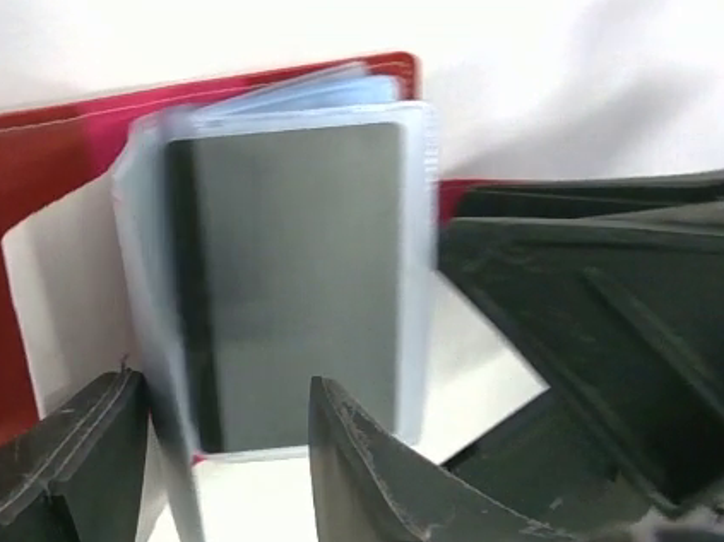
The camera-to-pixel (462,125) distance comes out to 0.241 meters.
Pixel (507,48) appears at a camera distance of 0.245 meters.
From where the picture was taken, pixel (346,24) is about 0.198 meters away.
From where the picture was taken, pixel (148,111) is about 0.165 meters away.
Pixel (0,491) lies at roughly 0.078 meters from the camera.
